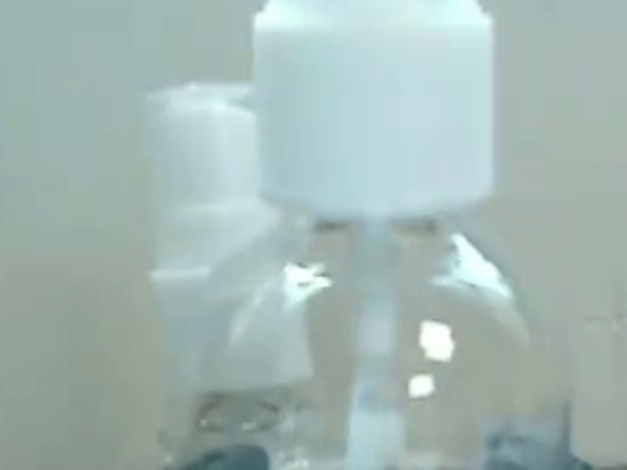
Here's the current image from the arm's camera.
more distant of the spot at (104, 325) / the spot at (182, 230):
The spot at (104, 325).
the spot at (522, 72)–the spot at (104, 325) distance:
14.4 cm.
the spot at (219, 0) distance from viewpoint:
24.9 cm.
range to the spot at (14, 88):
25.1 cm.
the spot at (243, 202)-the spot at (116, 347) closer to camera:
The spot at (243, 202).
